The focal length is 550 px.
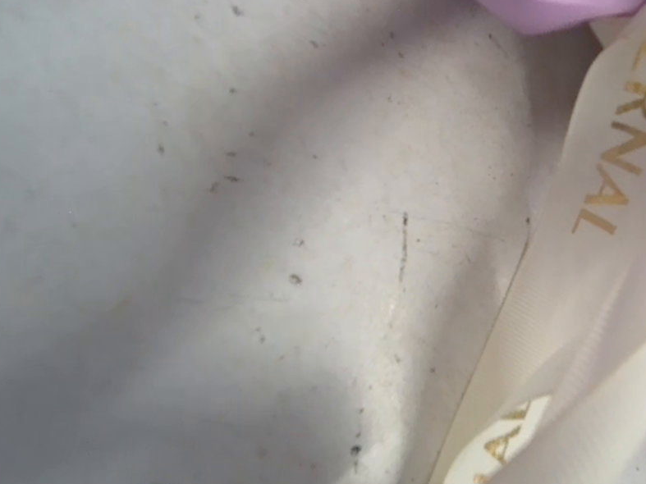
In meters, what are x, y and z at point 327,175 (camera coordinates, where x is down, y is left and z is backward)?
(-0.012, -0.002, -0.107)

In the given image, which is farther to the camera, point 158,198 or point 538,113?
point 538,113

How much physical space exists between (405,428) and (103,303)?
0.061 m

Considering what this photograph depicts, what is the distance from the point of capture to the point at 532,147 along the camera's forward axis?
0.399 ft

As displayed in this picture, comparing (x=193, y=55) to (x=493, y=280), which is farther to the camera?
(x=493, y=280)

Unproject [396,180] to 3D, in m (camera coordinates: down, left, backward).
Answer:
(-0.012, -0.015, -0.112)

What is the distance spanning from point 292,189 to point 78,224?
0.033m

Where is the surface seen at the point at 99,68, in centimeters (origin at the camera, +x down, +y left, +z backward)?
(-2.5, 3.3, -9.5)

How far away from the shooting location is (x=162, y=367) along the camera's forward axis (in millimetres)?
102

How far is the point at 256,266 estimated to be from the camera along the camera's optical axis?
0.105 metres

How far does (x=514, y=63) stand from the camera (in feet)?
0.387

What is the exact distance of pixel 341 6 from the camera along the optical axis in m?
0.104

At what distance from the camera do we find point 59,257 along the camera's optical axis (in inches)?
3.79

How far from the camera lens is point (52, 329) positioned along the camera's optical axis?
9.7 centimetres

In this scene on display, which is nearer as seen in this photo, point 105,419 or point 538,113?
point 105,419

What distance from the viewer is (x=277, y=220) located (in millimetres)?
105

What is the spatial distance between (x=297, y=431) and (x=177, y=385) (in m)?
0.023

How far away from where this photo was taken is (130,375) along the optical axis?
0.101m

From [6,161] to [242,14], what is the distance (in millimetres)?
40

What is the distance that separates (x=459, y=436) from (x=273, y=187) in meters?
0.063
